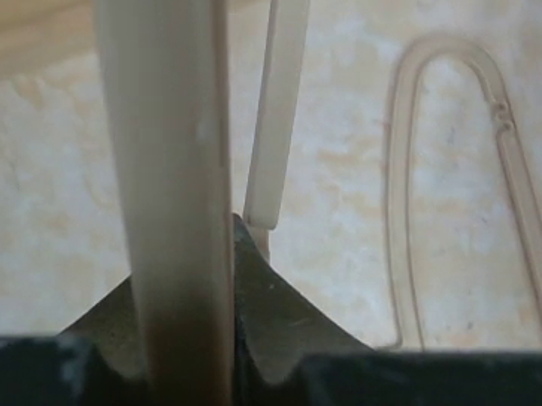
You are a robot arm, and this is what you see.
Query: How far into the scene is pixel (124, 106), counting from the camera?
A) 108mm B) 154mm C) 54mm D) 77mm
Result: C
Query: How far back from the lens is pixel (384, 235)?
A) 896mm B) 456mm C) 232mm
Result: B
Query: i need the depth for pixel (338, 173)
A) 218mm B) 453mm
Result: B
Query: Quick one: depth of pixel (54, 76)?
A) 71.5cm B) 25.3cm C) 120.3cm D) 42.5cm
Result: D
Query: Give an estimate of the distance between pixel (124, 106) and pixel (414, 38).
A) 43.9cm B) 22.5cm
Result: A
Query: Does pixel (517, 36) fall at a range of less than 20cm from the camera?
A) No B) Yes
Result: A
